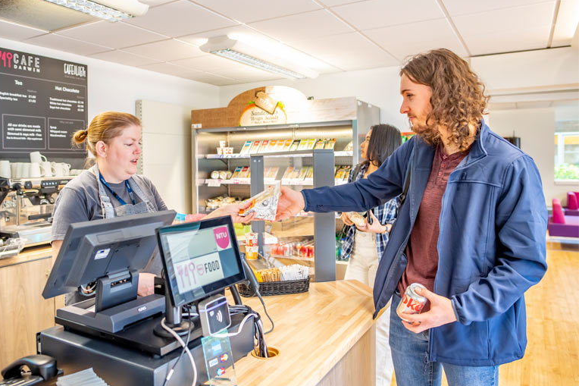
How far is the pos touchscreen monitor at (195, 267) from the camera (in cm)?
131.2
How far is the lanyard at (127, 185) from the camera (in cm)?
229.3
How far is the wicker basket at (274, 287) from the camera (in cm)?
225.4
